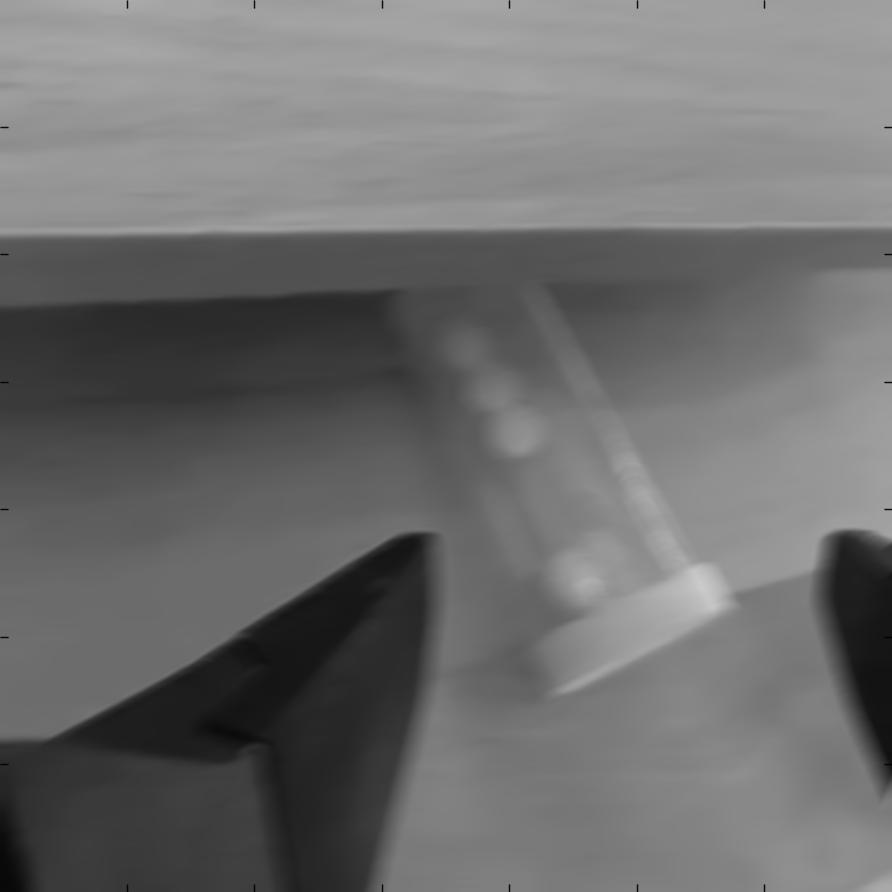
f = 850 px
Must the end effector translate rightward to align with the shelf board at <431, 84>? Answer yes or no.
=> No
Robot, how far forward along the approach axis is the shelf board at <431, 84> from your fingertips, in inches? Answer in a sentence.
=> Only counting the approach direction, the shelf board at <431, 84> is forward of the fingertip plane by 0.8 inches.
